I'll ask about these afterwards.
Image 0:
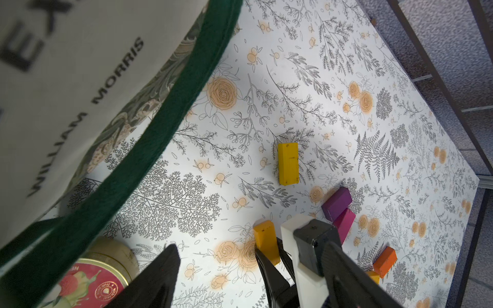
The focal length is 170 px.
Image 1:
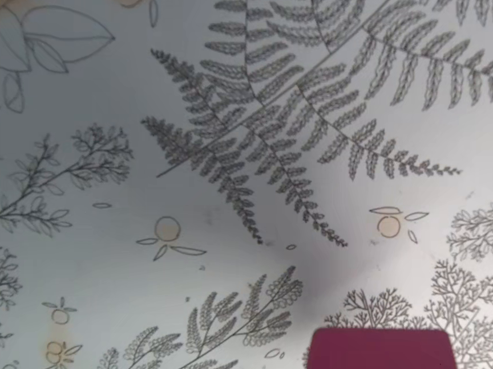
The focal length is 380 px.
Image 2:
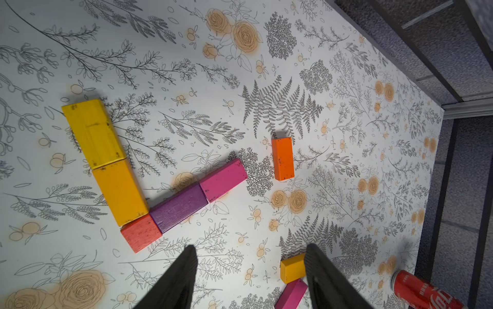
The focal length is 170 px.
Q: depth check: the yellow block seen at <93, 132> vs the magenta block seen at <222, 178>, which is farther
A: magenta block
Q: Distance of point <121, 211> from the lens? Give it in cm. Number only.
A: 18.0
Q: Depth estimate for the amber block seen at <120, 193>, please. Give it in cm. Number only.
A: 17.9
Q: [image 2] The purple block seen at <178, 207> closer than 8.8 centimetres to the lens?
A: no
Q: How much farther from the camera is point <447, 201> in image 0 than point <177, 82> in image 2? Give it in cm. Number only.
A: 30.9
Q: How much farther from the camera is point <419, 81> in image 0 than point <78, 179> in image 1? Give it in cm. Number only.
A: 29.3
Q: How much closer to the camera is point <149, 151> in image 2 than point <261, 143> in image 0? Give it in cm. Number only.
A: 5.6
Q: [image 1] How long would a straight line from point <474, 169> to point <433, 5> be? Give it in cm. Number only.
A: 4.6
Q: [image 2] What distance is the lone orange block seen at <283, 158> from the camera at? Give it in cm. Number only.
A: 26.4
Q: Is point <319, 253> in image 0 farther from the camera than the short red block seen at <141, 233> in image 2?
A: no
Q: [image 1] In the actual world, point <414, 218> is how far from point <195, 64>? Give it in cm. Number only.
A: 8.0
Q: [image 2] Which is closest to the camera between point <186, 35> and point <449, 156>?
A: point <186, 35>
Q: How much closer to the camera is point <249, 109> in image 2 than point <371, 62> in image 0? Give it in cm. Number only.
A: 9.5
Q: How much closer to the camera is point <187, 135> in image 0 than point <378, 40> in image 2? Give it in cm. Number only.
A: 18.3
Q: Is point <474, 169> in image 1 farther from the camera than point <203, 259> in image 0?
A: no
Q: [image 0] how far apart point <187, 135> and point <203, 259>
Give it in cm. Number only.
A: 15.4
